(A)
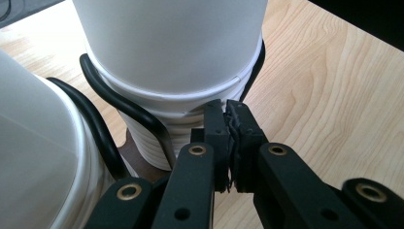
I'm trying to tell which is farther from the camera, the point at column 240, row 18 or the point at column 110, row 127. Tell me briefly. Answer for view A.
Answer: The point at column 110, row 127, I'd say.
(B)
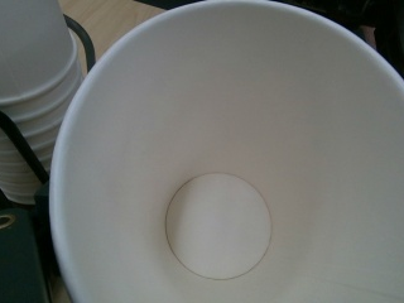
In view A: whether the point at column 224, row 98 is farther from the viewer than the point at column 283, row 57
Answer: no
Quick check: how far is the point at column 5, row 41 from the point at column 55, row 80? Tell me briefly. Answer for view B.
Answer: About 3.2 centimetres, straight-line.
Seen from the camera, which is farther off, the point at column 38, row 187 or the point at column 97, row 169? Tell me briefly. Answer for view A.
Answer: The farther one is the point at column 97, row 169.
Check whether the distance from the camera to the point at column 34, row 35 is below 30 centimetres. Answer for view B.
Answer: yes
